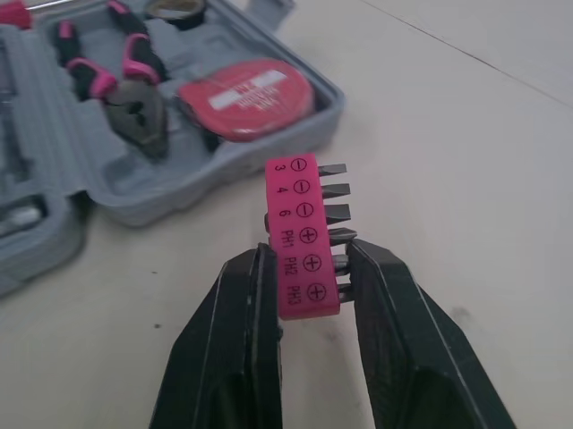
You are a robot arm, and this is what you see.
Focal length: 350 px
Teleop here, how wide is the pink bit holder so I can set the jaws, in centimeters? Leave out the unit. 1.7
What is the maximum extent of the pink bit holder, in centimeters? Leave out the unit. 4.7
